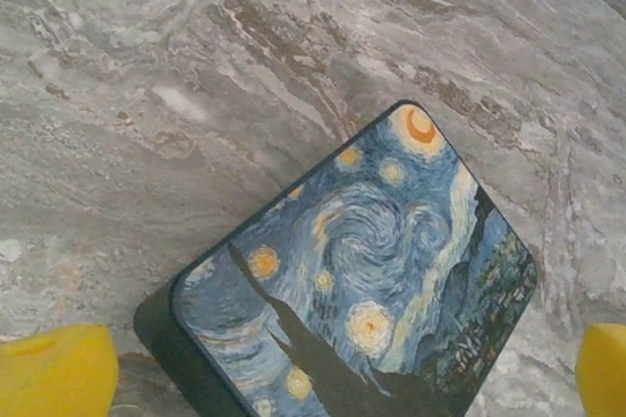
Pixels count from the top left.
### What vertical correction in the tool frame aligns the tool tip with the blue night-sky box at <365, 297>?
8.1 cm down.

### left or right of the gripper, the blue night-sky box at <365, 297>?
Right.

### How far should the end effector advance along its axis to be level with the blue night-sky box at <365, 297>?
10.6 cm.

